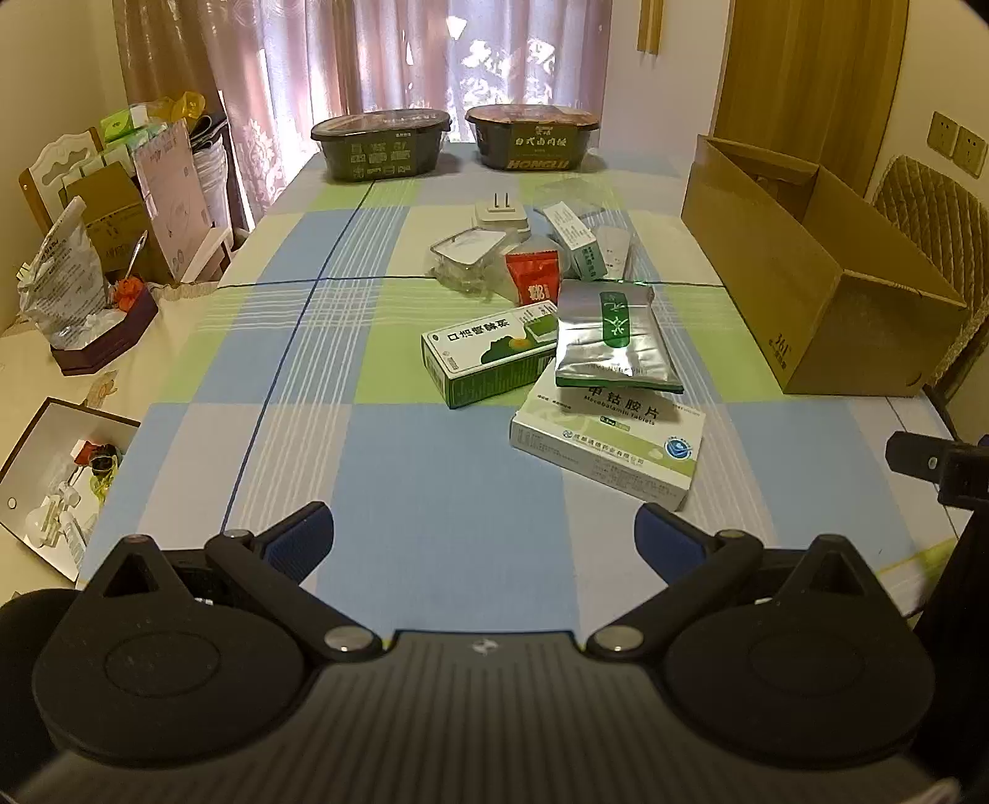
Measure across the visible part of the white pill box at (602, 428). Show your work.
Actual size ≈ 12.0 cm
Edge pixels: (526, 397), (696, 466)
Size in the image = √((696 - 526)² + (466 - 397)²) = 183 px
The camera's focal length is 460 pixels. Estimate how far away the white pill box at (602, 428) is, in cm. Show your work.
Depth = focal length · actual size / size in the image = 460 · 12.0 / 183 = 30.2 cm
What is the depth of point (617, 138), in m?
1.253
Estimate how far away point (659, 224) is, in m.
0.547
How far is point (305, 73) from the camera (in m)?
1.197
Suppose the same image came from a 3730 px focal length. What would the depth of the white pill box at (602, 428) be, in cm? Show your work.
Depth = focal length · actual size / size in the image = 3730 · 12.0 / 183 = 244.6 cm
